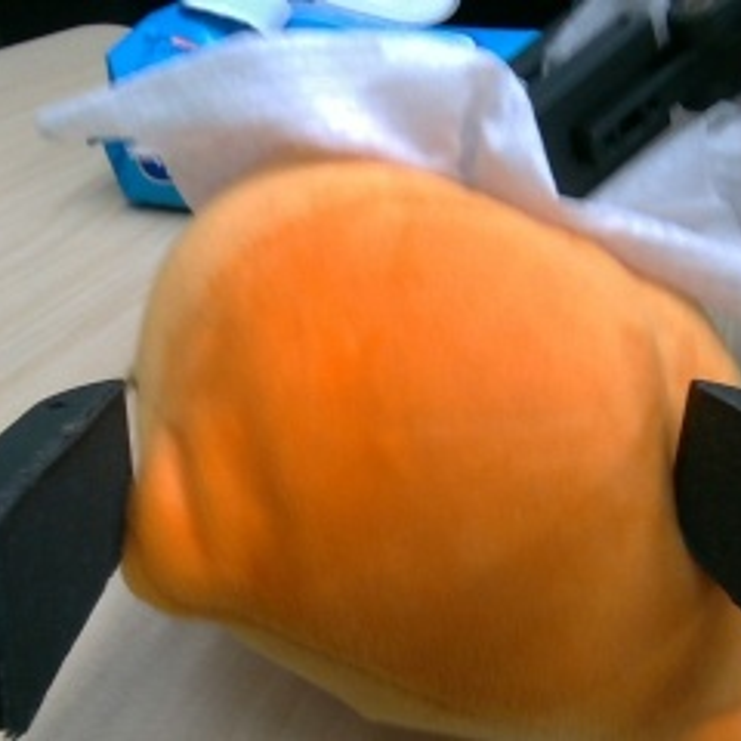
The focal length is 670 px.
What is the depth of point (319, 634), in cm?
9.9
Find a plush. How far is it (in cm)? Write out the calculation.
Location: (418, 368)
Edge pixels: (141, 444), (675, 451)
Apparent size = sqrt((675 - 141)^2 + (451 - 444)^2) = 534 px
Physical size: about 7.3 cm
Depth = focal length * physical size / apparent size = 670 * 7.3 / 534 = 9.2 cm
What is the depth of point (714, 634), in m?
0.088
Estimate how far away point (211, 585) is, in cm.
9.0
